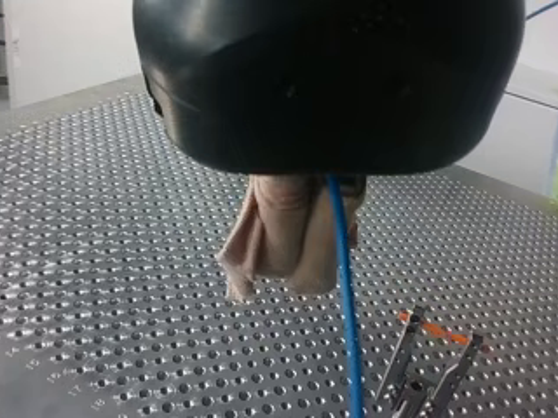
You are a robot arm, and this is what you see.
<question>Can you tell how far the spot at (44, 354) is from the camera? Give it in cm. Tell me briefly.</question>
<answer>The range from the camera to the spot at (44, 354) is 38.6 centimetres.</answer>
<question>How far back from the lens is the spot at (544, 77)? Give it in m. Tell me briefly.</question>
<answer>The spot at (544, 77) sits 1.222 metres from the camera.</answer>
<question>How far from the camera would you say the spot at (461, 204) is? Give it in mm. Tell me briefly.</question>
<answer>From the lens, the spot at (461, 204) is about 739 millimetres away.</answer>
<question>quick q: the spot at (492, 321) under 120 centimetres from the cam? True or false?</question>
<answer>true</answer>
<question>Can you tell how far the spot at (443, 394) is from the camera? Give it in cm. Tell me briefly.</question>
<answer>The distance from the camera to the spot at (443, 394) is 25.8 centimetres.</answer>
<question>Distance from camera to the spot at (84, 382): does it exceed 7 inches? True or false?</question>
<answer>true</answer>
